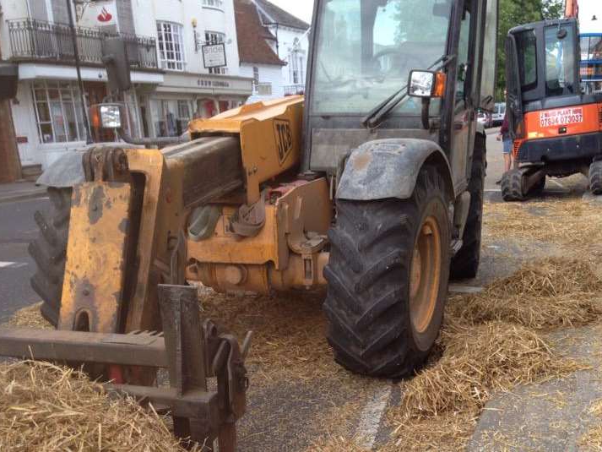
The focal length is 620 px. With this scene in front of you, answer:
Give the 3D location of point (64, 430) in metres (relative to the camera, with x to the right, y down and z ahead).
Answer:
(-0.74, 0.64, 1.94)

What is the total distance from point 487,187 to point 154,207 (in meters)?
11.4

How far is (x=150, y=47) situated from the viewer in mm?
25990

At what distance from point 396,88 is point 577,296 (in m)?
2.02

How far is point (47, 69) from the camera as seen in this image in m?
20.8

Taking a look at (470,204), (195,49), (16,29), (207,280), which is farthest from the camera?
(195,49)

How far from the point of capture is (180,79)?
2819 cm

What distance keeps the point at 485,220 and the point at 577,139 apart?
2514 mm

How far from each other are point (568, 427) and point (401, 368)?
0.92 meters

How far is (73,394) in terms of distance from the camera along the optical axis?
2132 mm

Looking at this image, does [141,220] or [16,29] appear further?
[16,29]

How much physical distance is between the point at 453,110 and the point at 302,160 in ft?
3.67

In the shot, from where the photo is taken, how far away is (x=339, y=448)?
2.91m

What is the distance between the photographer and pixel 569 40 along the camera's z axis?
34.1 ft

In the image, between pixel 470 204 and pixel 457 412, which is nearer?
pixel 457 412

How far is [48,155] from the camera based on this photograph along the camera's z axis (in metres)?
21.2

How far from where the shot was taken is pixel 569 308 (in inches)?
169

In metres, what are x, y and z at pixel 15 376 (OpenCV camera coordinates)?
(-1.03, 0.54, 2.25)

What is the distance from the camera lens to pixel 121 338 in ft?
7.50

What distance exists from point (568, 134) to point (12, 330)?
965 centimetres

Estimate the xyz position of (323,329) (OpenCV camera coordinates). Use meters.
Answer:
(0.16, 0.74, 4.49)

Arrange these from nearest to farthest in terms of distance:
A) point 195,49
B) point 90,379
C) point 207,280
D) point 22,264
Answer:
1. point 90,379
2. point 207,280
3. point 22,264
4. point 195,49
